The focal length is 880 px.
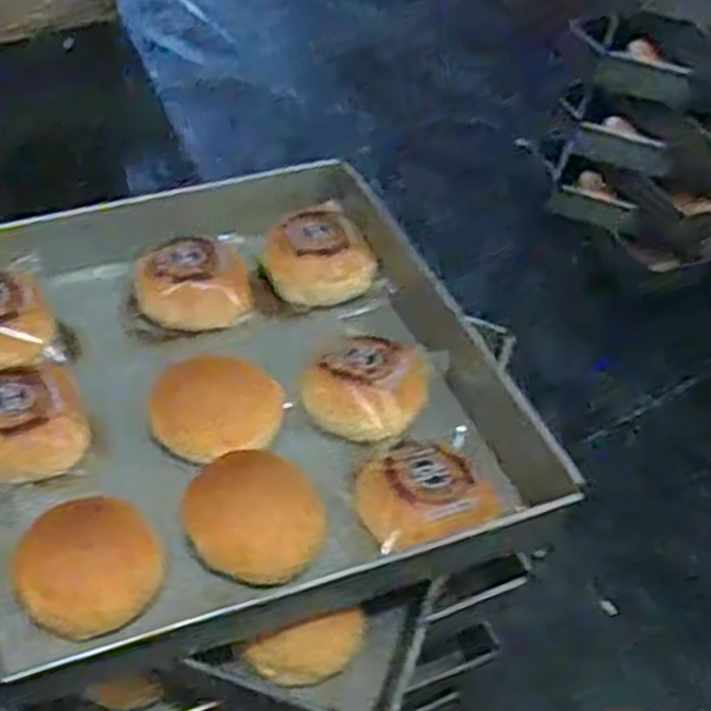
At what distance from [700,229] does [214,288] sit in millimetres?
1172

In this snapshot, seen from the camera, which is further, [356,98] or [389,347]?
[356,98]

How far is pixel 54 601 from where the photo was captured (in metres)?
0.525

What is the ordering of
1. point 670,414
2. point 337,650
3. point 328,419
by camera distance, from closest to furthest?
point 337,650 → point 328,419 → point 670,414

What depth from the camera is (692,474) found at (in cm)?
143.8

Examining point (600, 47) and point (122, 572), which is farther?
point (600, 47)

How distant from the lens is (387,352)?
2.323 feet

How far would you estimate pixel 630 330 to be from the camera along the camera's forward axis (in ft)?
5.819

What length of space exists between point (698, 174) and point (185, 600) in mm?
1297

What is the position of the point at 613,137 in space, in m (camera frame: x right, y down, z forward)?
(0.440, -0.368, 1.656)

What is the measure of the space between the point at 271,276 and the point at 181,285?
90 mm

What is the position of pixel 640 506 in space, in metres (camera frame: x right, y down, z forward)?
(0.453, 0.249, 1.460)

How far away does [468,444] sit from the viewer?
27.33 inches

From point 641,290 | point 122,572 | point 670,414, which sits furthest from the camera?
point 641,290

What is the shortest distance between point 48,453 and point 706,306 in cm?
137.8

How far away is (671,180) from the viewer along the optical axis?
1.612 m

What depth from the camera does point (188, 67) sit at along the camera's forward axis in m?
2.028

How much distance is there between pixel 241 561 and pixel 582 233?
4.453 ft

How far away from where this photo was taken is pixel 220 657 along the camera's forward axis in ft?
1.962

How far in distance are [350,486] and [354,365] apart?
0.312ft

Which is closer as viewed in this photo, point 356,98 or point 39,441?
point 39,441

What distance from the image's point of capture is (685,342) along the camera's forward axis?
175.5 centimetres

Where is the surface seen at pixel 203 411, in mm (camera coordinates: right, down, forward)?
(-115, 43, 652)
